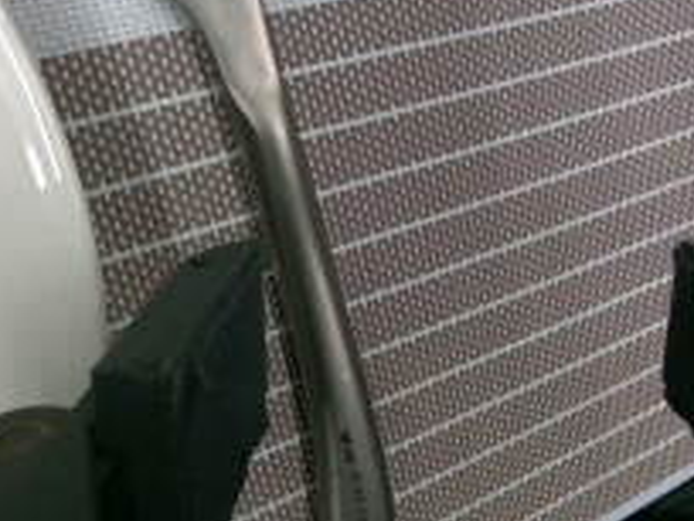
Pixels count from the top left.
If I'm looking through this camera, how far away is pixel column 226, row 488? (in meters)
0.079
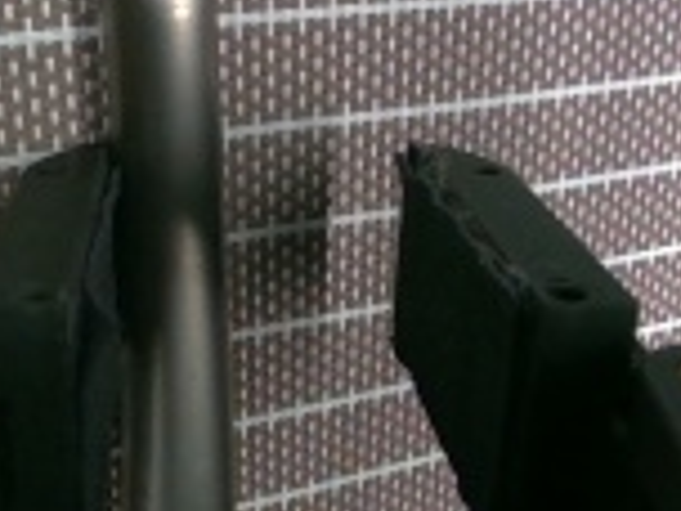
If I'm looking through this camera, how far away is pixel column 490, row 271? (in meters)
0.077
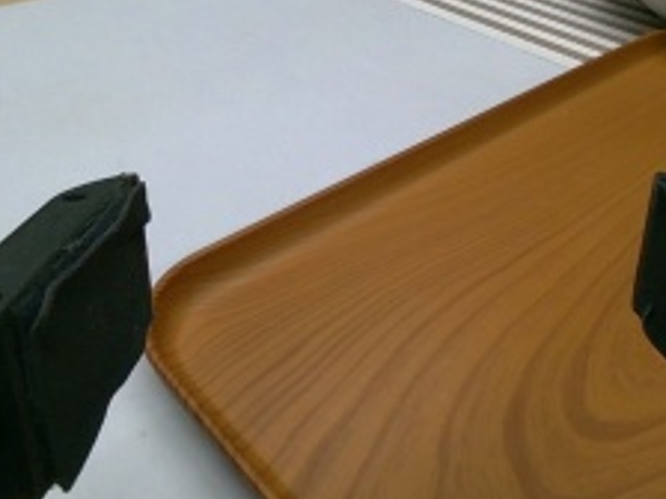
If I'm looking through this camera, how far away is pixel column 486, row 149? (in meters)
0.291
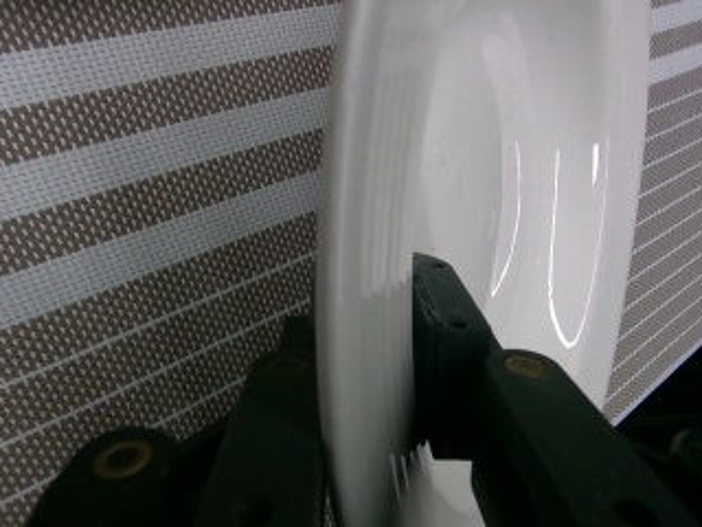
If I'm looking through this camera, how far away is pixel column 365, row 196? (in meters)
0.061
